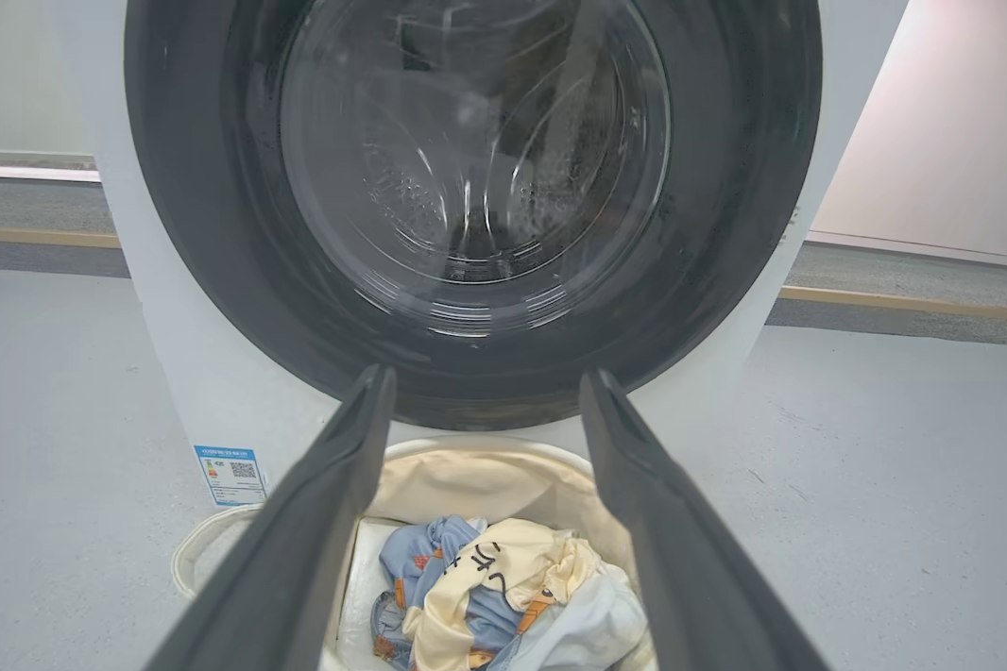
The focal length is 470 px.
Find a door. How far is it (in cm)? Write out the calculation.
Pixel: (184, 237)
Edge pixels: (160, 215), (789, 215)
Size in the image = 789 - 160 = 629 px
Real size ~ 47.2 cm
Distance = focal length * real size / size in the image = 470 * 47.2 / 629 = 35.3 cm
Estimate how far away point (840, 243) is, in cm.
138.1
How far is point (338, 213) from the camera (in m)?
0.41
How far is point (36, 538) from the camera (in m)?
0.54
